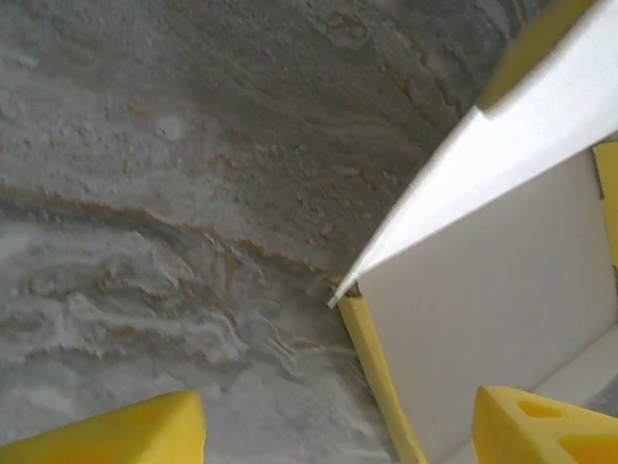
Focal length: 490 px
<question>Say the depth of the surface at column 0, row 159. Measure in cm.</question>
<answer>17.5 cm.</answer>
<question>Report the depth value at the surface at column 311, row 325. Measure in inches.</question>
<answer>9.1 in.</answer>
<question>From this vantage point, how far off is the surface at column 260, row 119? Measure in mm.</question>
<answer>212 mm.</answer>
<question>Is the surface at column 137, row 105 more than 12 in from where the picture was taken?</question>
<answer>No.</answer>
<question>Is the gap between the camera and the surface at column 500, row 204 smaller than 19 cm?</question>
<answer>No.</answer>
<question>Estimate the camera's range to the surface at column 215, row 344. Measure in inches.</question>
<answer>8.4 in.</answer>
